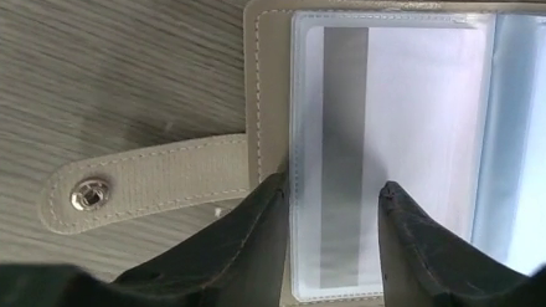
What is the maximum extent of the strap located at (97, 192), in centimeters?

approx. 6 cm

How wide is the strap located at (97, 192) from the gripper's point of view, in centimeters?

approx. 2 cm

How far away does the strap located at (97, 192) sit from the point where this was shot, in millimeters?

approx. 149 mm

